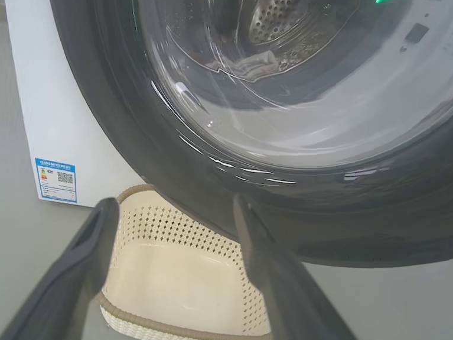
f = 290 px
The breadth of the blue label sticker is about 6.8cm.
